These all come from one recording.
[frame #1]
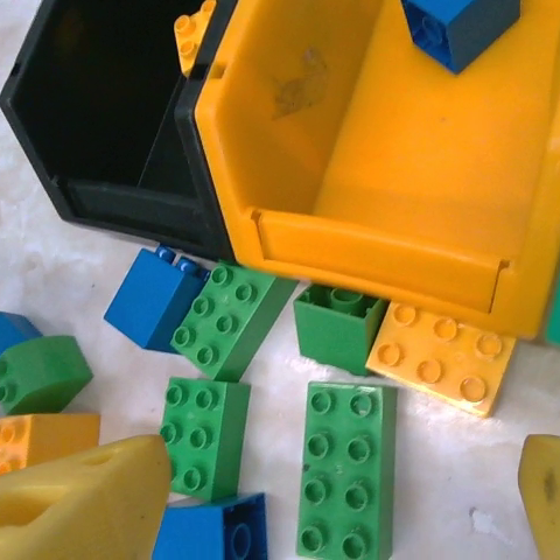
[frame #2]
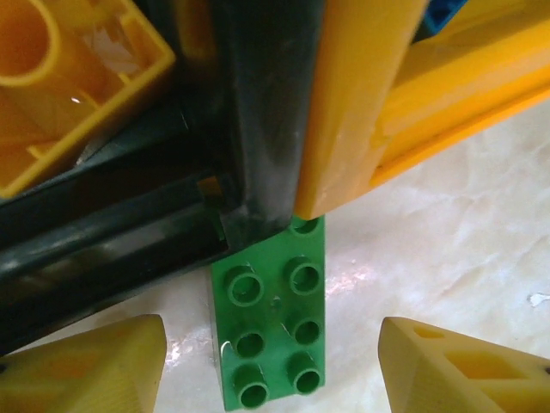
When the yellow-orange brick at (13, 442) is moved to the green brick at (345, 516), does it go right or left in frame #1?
right

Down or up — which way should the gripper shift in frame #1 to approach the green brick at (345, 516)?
down

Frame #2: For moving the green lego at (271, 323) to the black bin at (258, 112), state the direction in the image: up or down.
up

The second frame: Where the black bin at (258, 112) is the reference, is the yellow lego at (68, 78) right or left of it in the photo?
left

